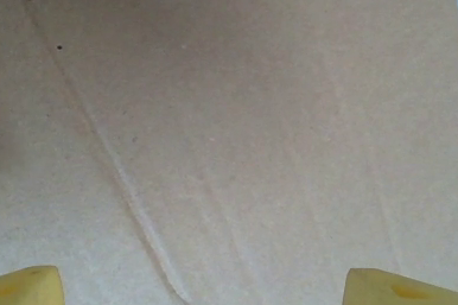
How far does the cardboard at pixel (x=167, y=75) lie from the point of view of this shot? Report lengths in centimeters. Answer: About 13.7 cm
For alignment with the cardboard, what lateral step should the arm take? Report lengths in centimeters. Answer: 1.0 cm left
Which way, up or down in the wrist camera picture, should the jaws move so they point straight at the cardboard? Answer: Up
